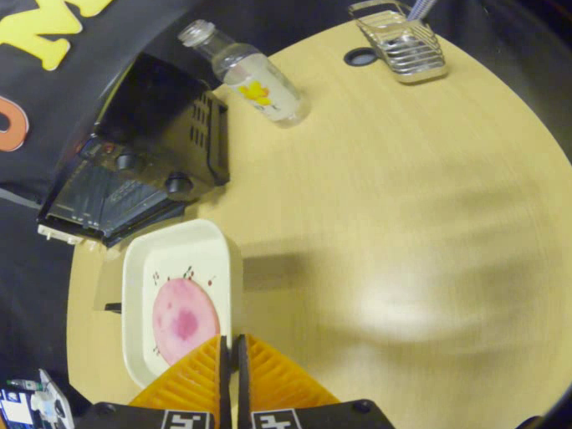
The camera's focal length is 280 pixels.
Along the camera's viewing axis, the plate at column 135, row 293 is 19 cm out.
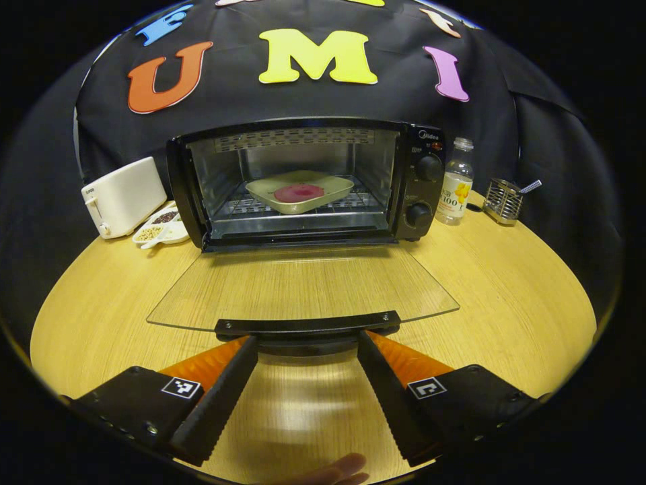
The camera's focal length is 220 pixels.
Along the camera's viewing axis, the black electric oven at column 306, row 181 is 36 cm out.
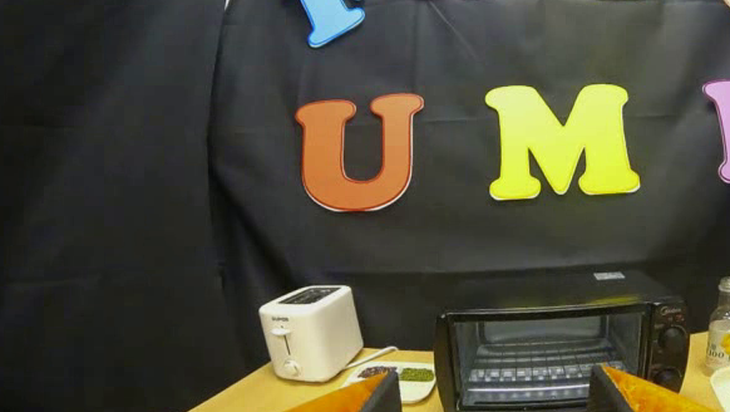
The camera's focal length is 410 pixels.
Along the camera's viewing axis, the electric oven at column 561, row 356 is 58 cm out.
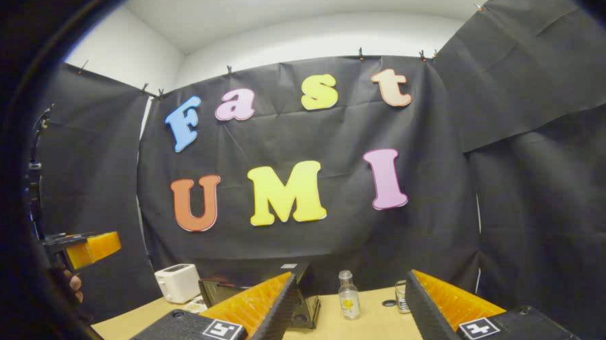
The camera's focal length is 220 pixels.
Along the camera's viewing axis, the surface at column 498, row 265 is 54 cm out.
